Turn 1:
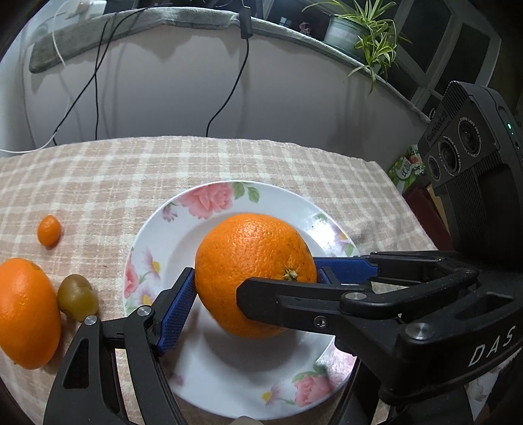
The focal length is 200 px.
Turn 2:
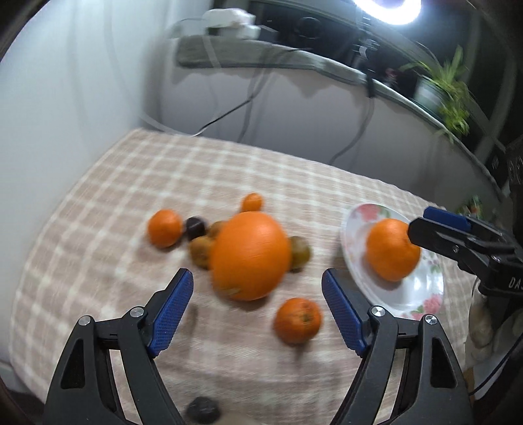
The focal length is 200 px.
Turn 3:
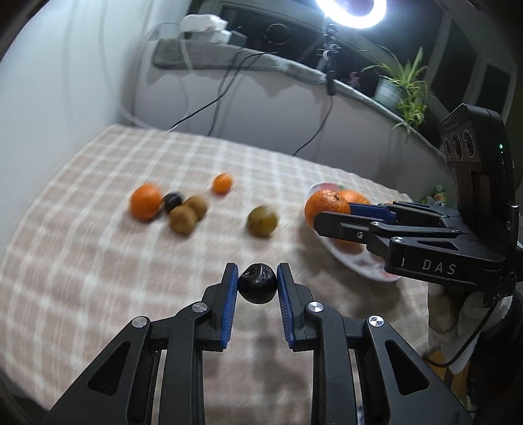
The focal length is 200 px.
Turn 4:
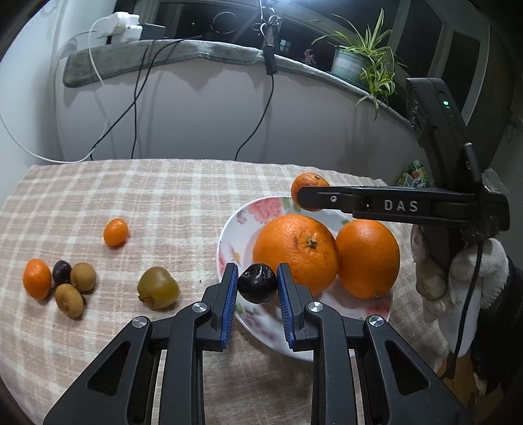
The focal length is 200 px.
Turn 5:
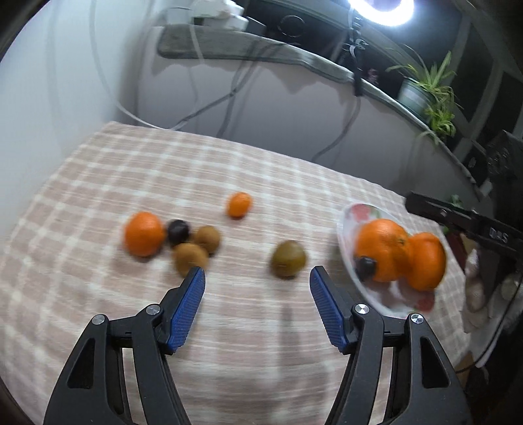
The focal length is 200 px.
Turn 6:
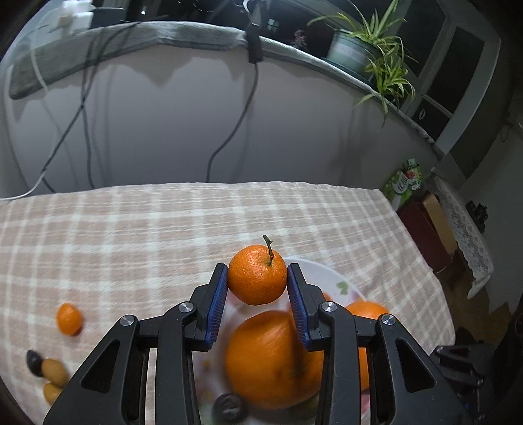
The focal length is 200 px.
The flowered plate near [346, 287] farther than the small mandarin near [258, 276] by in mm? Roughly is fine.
69 mm.
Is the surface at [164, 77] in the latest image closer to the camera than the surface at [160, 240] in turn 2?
No.
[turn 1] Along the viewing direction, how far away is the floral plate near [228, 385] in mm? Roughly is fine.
83 mm.
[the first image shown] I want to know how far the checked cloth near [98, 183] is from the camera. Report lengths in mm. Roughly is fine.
162 mm.
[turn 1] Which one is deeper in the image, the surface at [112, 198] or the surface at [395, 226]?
The surface at [395, 226].
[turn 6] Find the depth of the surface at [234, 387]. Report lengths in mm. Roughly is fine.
95 mm.
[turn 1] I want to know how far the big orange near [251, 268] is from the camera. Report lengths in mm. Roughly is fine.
89 mm.
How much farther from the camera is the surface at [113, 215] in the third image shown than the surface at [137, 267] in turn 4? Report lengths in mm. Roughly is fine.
23 mm.
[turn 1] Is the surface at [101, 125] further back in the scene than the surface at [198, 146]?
Yes.
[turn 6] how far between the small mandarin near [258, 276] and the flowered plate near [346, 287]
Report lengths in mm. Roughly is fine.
119 mm.
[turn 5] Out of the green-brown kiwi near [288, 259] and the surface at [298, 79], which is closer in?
The green-brown kiwi near [288, 259].
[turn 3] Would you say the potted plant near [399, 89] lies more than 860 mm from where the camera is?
No.
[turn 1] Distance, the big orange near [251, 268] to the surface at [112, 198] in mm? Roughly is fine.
161 mm.
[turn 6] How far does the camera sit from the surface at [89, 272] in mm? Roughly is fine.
133 mm.
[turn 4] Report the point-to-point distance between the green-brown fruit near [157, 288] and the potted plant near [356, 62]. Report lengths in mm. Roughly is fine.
650 mm.
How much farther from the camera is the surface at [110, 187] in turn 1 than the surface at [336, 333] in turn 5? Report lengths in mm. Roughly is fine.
99 mm.
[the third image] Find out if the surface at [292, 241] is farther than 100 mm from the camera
Yes.
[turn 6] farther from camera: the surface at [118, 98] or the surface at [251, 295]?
The surface at [118, 98].
